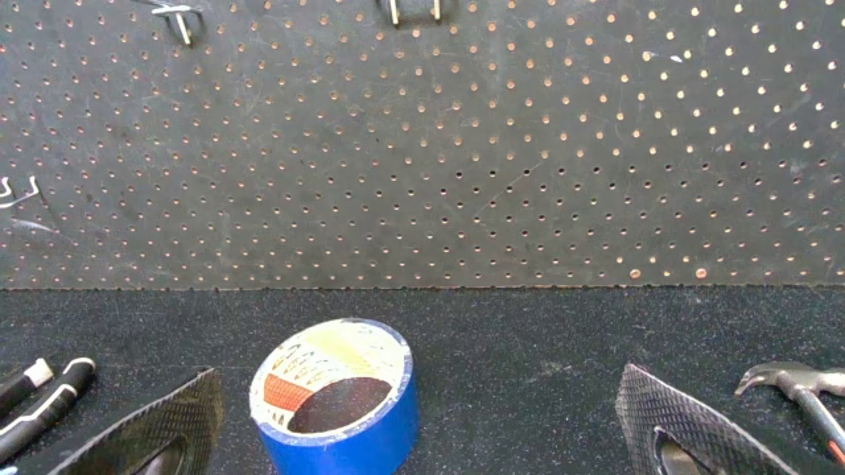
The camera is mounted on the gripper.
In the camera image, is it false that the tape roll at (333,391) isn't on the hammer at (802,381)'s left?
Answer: yes
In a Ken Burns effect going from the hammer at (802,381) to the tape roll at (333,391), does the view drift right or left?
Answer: left
